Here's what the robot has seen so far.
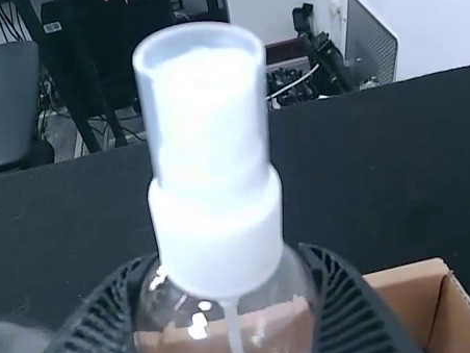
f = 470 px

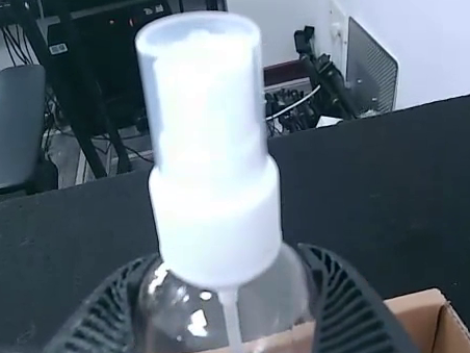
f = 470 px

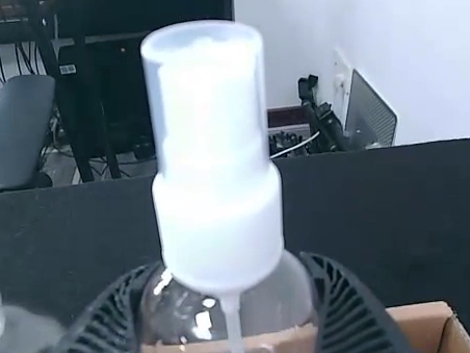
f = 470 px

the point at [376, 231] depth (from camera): 0.238 m
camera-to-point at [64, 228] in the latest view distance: 0.248 m
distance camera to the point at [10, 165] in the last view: 0.482 m
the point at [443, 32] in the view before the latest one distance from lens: 0.825 m
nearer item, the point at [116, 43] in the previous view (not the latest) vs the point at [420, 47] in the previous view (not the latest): the point at [420, 47] in the previous view (not the latest)
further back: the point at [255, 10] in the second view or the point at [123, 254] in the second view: the point at [255, 10] in the second view
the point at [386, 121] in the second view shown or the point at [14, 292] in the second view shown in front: the point at [14, 292] in the second view shown
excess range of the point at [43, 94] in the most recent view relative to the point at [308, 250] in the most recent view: 0.363 m
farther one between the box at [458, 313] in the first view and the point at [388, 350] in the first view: the box at [458, 313] in the first view
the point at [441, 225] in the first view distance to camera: 0.213 m
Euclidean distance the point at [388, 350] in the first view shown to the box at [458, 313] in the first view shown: 0.069 m
